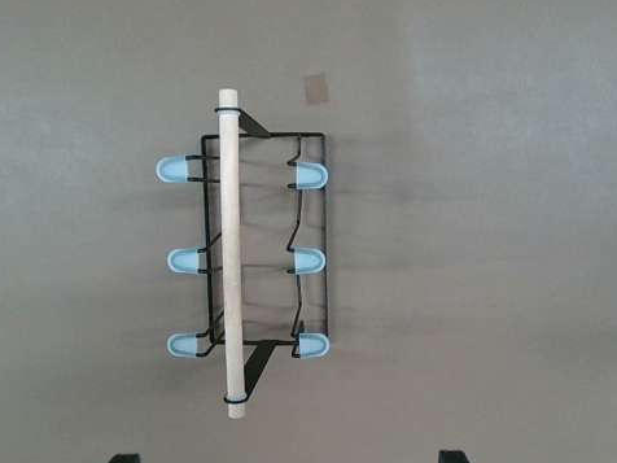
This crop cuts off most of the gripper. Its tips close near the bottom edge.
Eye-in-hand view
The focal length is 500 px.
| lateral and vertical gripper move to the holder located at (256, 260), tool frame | left: 6.6 centimeters, up: 4.0 centimeters |
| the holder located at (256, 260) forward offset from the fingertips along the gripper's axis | 39.7 centimeters |
